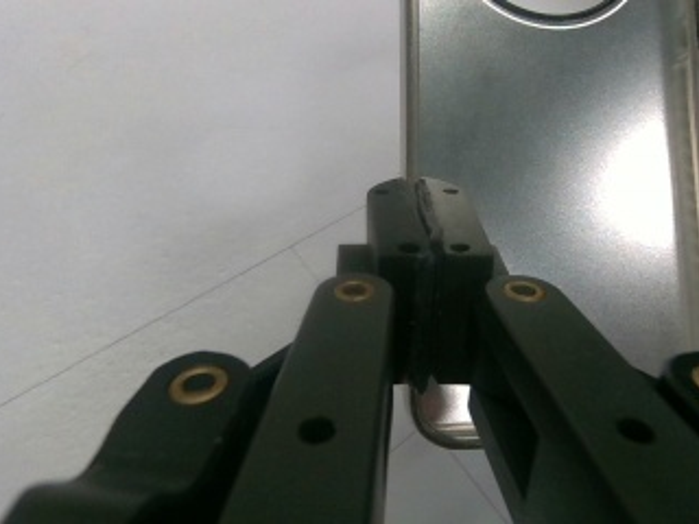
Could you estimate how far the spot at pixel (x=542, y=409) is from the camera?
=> 2.3 inches.
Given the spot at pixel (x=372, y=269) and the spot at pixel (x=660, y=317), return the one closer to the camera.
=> The spot at pixel (x=372, y=269).
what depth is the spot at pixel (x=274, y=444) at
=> 2.0 inches.
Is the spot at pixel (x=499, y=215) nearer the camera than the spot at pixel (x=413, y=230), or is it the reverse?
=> The spot at pixel (x=413, y=230).
